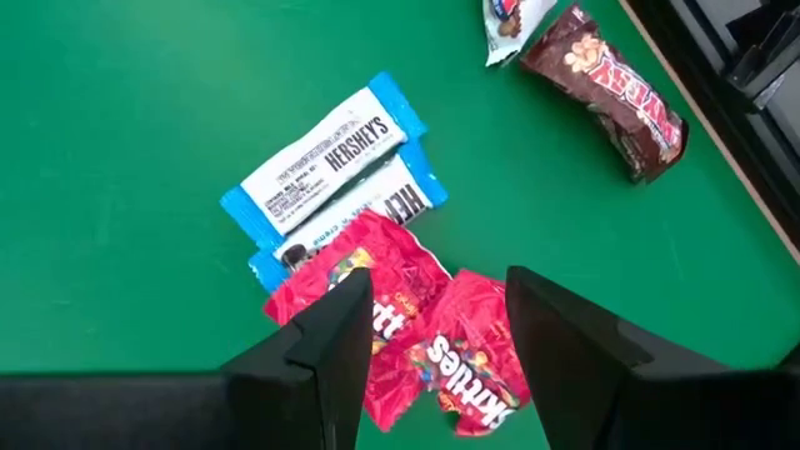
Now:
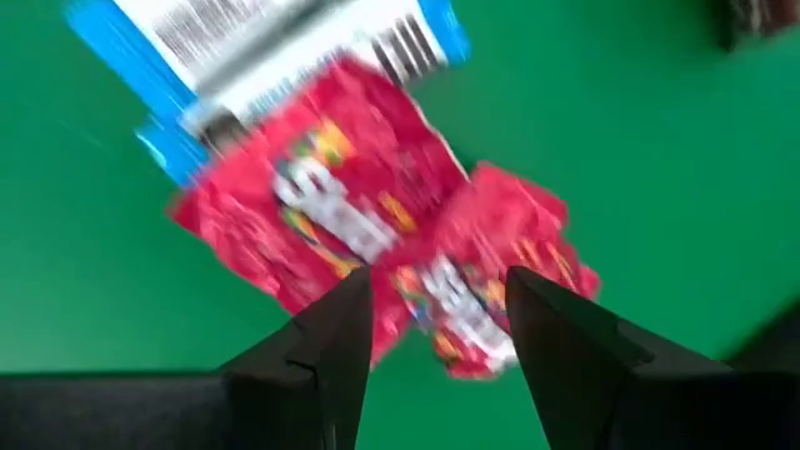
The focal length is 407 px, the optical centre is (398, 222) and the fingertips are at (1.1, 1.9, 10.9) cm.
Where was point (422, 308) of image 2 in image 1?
[428, 373]
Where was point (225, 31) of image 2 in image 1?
[301, 201]
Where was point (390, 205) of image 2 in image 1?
[401, 299]
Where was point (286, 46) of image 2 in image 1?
[335, 206]
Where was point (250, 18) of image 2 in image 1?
[315, 192]
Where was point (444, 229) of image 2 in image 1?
[438, 313]
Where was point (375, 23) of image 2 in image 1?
[387, 191]
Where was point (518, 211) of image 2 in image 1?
[488, 300]
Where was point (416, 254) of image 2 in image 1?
[420, 332]
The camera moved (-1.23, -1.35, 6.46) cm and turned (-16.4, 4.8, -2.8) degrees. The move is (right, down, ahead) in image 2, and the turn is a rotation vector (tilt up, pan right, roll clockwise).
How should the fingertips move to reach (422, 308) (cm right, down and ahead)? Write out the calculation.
Same point in image 1: (428, 373)
Lens distortion: small
Without the rotation = (428, 373) rotated by (16.4, -4.8, 2.8) degrees = (389, 250)
Disparity in y = 250 - 308 = -58 px
Pixels from centre = 250 - 222 = 28 px
Depth = (focal length · move down - pixels from centre · move ahead) / disparity = (407 · (-1.35) - 28 · 6.46) / (-58) = (-549.45 - 180.88) / (-58) = -730.33 / (-58) = 12.6 cm
Right of the camera = (x - centre x) · depth / focal length = (422 - 398) · 12.6 / 407 = 0.7 cm
Down from the camera = (y - centre y) · depth / focal length = (308 - 222) · 12.6 / 407 = 2.7 cm
From the fingertips = (right, down, depth) - fingertips = (0.7, 2.7, 12.6) - (1.1, 1.9, 10.9) = (-0.4, 0.8, 1.7) cm
Would the fingertips close on that exact spot? maybe
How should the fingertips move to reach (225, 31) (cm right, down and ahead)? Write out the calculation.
Same point in image 1: (301, 201)
Lens distortion: small
Without the rotation = (301, 201) rotated by (16.4, -4.8, 2.8) degrees = (261, 71)
Disparity in y = 71 - 31 = 40 px
Pixels from centre = 71 - 222 = -151 px
Depth = (focal length · move down - pixels from centre · move ahead) / disparity = (407 · (-1.35) - (-151) · 6.46) / 40 = (-549.45 - (-975.46)) / 40 = 426.01 / 40 = 10.7 cm
Right of the camera = (x - centre x) · depth / focal length = (225 - 398) · 10.7 / 407 = -4.5 cm
Down from the camera = (y - centre y) · depth / focal length = (31 - 222) · 10.7 / 407 = -5.0 cm
From the fingertips = (right, down, depth) - fingertips = (-4.5, -5.0, 10.7) - (1.1, 1.9, 10.9) = (-5.6, -6.9, -0.2) cm
Would the fingertips close on that exact spot? no
